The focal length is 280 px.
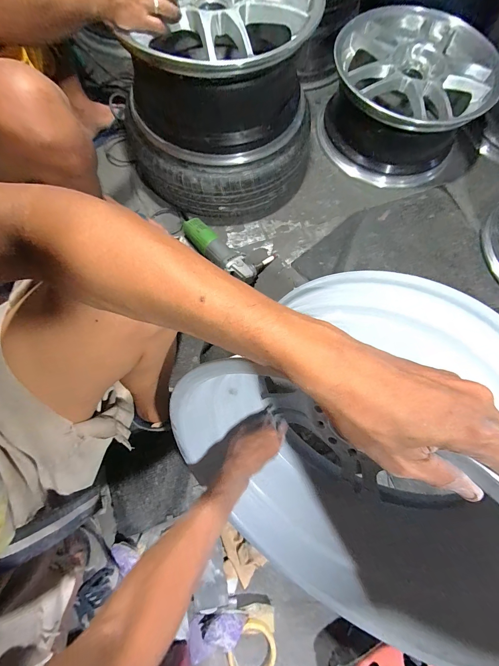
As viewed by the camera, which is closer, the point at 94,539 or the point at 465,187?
the point at 94,539

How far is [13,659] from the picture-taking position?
30.9 centimetres

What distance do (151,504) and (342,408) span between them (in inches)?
23.23

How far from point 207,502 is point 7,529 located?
0.221 meters

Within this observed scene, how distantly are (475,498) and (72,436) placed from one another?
0.417 meters

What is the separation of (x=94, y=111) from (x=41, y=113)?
2.173 feet

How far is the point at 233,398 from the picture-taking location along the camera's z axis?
47.6 centimetres

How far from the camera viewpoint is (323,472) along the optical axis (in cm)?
55.9

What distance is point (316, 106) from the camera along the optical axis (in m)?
1.057

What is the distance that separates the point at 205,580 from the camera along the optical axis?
526 mm

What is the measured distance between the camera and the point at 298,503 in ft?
1.709

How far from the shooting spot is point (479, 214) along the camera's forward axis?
86.8cm

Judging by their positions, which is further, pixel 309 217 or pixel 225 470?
pixel 309 217

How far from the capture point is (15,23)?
0.431 m

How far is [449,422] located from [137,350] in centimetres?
27.9

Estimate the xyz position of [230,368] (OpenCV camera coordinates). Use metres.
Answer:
(-0.018, 0.035, 0.267)

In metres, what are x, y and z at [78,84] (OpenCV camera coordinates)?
(-0.513, -0.741, 0.895)

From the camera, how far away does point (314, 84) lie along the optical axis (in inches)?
41.54

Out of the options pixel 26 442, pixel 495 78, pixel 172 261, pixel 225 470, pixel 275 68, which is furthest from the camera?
pixel 495 78

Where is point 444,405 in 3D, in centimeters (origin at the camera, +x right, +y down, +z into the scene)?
(10.6, 4.0, 14.9)

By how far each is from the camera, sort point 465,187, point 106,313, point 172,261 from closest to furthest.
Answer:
point 172,261
point 106,313
point 465,187

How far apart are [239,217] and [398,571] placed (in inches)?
33.97

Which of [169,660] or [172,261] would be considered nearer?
[172,261]
